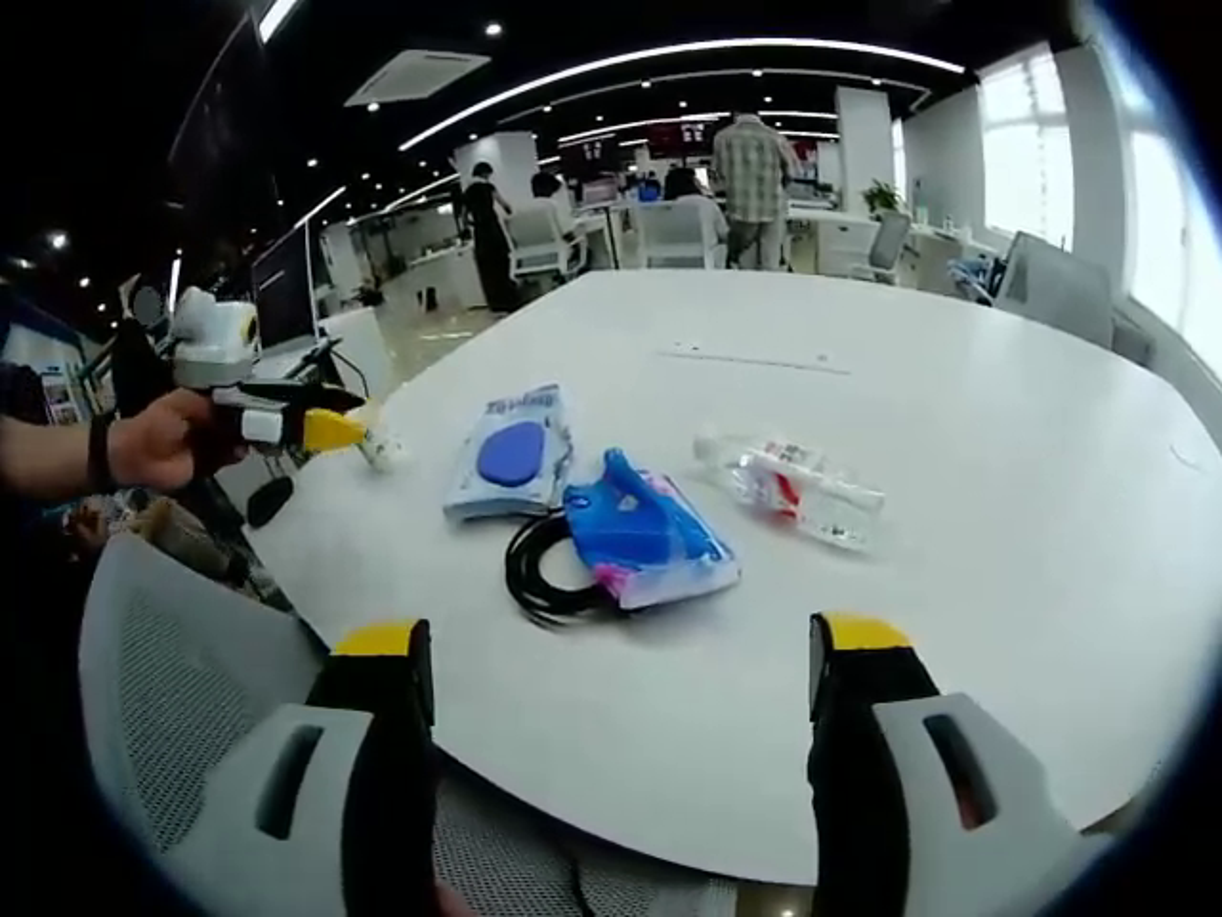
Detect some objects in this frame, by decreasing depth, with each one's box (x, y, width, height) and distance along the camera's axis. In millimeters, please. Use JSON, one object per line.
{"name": "black computer monitor", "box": [559, 136, 62, 45], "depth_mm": 2877}
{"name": "gray mesh chair", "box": [504, 201, 84, 78], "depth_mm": 2749}
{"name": "black computer monitor", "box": [647, 120, 71, 39], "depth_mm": 2402}
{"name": "gray mesh chair", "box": [636, 201, 90, 68], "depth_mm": 2327}
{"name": "green potted plant", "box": [861, 180, 42, 38], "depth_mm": 2264}
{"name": "gray mesh chair", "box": [850, 212, 61, 73], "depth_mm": 1746}
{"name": "blue plastic package", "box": [443, 384, 130, 136], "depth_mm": 410}
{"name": "clear plastic bottle", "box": [693, 432, 191, 118], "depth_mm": 288}
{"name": "blue plastic package", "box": [563, 449, 178, 160], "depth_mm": 276}
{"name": "black coiled cable", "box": [506, 512, 111, 115], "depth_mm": 269}

